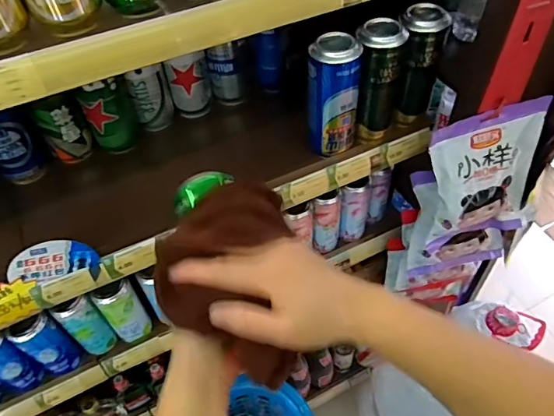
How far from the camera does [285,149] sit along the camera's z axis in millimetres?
845

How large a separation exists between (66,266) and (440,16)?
1.812 ft

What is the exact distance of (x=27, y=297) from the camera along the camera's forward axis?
0.547 m

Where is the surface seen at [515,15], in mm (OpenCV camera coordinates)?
(260, -210, 494)

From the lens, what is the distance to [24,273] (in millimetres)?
529

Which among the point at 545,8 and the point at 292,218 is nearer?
the point at 545,8

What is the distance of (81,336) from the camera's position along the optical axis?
698mm

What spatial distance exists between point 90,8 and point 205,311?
11.92 inches

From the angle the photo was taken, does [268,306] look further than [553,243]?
No

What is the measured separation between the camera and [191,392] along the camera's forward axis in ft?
1.180

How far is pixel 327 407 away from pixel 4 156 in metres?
1.292

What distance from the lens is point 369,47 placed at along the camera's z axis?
0.550 meters

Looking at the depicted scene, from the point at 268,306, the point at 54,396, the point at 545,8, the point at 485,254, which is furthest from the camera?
the point at 485,254

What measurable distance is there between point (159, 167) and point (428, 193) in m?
0.434

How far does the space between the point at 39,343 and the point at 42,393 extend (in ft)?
0.396

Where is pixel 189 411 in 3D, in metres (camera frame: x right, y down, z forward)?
(-0.068, 0.159, 0.354)

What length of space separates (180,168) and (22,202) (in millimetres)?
244

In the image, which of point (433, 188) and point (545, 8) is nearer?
point (545, 8)

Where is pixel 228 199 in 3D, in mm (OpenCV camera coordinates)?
(-41, -7, 380)

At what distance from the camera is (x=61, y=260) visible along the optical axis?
0.542 m

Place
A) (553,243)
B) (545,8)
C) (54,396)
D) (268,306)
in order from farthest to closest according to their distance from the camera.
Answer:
(553,243), (54,396), (545,8), (268,306)

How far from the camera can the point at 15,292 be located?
0.537m

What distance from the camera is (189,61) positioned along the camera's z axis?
662 millimetres
